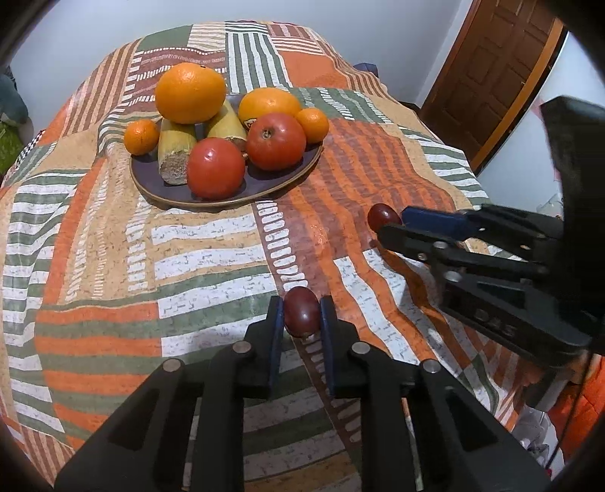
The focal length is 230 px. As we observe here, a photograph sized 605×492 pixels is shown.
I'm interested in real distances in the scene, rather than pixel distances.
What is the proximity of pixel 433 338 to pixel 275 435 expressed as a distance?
0.10 meters

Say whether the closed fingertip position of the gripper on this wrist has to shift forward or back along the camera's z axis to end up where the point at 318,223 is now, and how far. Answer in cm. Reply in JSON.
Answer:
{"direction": "forward", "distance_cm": 2.6}

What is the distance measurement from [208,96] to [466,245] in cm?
26.9

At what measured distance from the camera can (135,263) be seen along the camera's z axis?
12.8 cm

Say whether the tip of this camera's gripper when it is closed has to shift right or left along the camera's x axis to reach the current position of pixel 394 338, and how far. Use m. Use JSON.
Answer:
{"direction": "right", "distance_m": 0.051}

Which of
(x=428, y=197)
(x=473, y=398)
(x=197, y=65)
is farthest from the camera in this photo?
(x=428, y=197)

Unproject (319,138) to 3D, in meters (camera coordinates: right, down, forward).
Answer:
(0.015, -0.096, 0.197)

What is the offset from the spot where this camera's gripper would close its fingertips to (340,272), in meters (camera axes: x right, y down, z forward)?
(0.025, -0.016, 0.018)

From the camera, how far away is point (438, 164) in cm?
26.1

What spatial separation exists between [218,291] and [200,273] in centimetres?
1.7

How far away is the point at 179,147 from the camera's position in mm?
153

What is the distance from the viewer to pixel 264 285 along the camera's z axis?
0.13 metres

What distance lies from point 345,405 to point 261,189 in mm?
151

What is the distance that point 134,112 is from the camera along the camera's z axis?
0.23 m

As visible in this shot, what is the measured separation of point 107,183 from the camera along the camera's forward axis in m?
0.17

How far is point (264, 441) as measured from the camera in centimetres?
7.7

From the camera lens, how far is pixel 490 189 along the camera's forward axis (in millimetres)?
921

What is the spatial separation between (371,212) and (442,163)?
194 millimetres

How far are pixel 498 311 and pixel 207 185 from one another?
0.570ft

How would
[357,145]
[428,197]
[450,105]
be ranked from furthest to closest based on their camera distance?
[450,105] → [357,145] → [428,197]

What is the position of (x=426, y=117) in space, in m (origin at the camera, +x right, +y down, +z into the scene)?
(1.137, -1.171, 1.698)

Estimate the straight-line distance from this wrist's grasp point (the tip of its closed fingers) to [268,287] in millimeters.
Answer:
22

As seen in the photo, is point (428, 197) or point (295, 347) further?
point (428, 197)

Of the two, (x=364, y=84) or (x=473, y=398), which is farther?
(x=364, y=84)

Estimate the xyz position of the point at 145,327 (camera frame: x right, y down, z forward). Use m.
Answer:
(-0.094, 0.050, 0.108)

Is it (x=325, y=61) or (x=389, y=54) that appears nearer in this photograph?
(x=325, y=61)

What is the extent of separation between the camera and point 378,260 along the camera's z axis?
15.8cm
